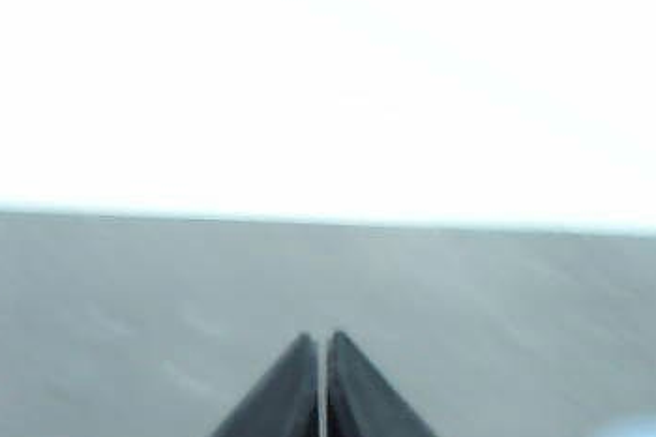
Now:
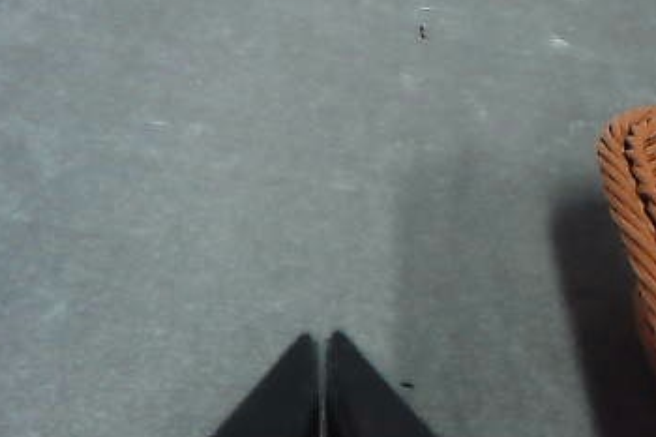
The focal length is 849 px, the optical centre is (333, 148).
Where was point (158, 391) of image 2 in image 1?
out of view
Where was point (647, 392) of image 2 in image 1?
out of view
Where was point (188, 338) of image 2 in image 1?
out of view
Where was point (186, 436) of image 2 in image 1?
out of view
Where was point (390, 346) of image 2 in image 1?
out of view
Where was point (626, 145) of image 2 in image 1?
out of view
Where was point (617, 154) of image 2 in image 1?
out of view
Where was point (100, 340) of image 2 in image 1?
out of view
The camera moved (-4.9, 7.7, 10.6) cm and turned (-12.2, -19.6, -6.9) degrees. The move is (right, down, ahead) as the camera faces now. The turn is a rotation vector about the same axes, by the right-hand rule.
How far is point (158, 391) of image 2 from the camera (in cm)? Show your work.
Same point in image 1: out of view, so can't triangulate
Estimated depth ~ 26.1 cm
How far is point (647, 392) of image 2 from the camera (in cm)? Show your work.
Same point in image 1: out of view, so can't triangulate
Estimated depth ~ 28.2 cm
